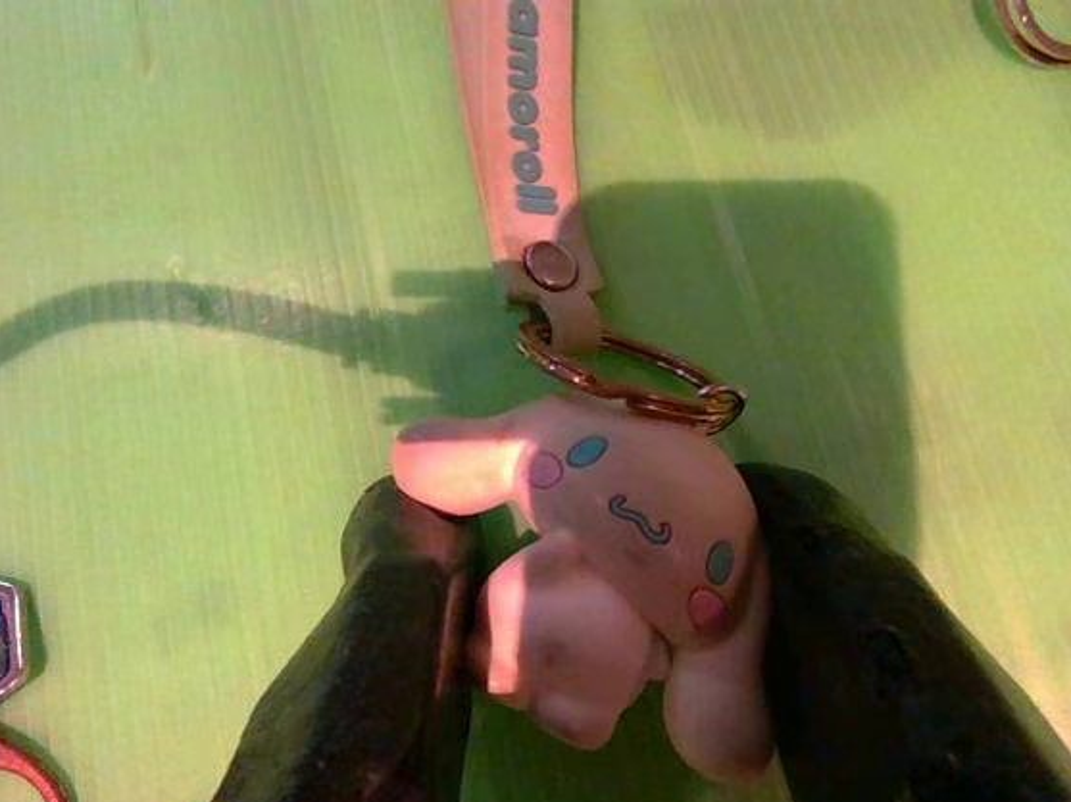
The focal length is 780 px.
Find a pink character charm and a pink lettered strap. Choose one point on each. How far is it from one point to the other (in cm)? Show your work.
Pink character charm: pixel (641, 585), depth ≈ 8.0 cm
Pink lettered strap: pixel (514, 43), depth ≈ 11.1 cm
Gap across the image ≈ 7.3 cm
Depth gap = 11.1 - 8.0 = 3.1 cm
Distance = √(gap across the image² + depth gap²) = √(7.3² + 3.1²) = 7.9 cm
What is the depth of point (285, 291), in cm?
11.4
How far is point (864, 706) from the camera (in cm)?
6.5
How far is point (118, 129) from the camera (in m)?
0.122
